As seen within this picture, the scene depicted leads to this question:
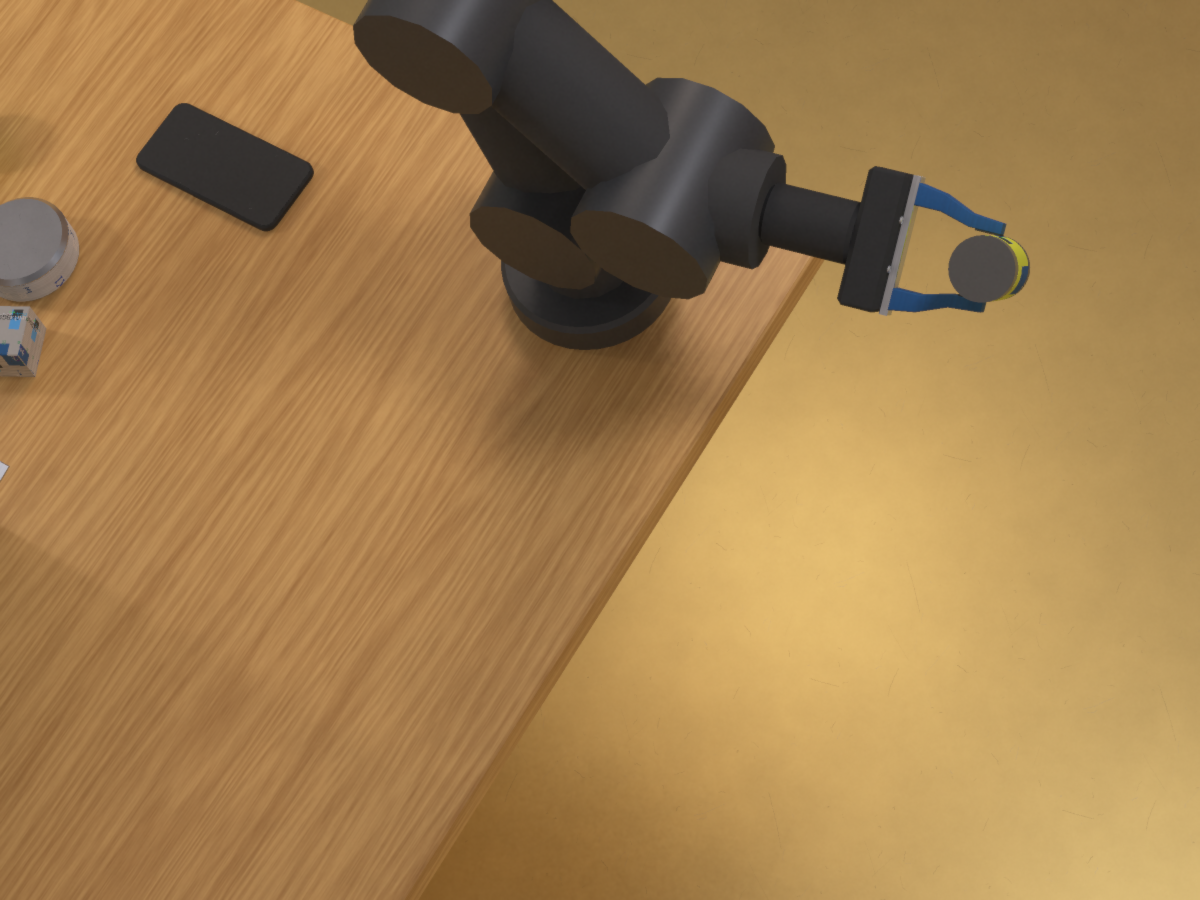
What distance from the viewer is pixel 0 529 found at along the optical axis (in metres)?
1.93

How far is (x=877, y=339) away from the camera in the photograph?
275.4 centimetres

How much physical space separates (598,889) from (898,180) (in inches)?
43.97

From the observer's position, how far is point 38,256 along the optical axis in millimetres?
1995

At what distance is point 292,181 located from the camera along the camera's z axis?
6.632 feet

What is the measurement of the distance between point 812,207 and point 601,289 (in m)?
0.28

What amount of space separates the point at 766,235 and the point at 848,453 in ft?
3.46

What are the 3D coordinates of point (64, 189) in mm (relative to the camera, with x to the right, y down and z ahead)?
(-455, -221, 2063)

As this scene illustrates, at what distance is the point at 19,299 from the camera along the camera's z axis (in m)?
2.01

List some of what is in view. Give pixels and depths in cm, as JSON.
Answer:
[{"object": "phone", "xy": [225, 166], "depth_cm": 203.8}]

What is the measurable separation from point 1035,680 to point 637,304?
2.841 feet

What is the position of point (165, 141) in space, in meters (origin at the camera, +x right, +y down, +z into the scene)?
(-0.368, -0.262, 2.059)

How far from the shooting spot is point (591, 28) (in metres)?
3.00

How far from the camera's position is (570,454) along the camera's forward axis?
6.178 ft

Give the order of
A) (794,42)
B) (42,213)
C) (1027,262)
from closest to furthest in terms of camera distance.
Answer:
1. (1027,262)
2. (42,213)
3. (794,42)

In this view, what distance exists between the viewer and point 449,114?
203.7 centimetres

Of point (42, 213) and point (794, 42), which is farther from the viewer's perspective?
point (794, 42)
